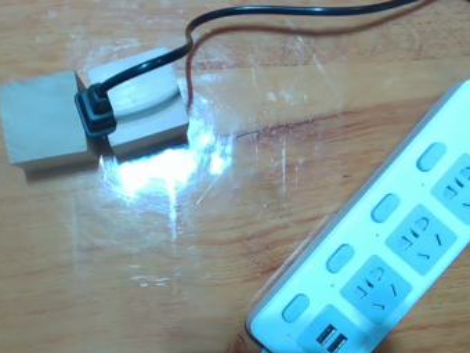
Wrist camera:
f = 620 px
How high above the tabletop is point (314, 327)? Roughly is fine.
3 centimeters.
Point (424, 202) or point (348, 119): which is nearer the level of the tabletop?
Point (348, 119).
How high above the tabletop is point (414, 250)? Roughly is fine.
3 centimeters.
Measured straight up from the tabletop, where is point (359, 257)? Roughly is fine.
3 centimeters.
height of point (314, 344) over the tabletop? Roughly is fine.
3 centimeters.
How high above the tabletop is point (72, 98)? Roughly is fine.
5 centimeters.
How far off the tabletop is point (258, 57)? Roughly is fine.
0 centimeters.
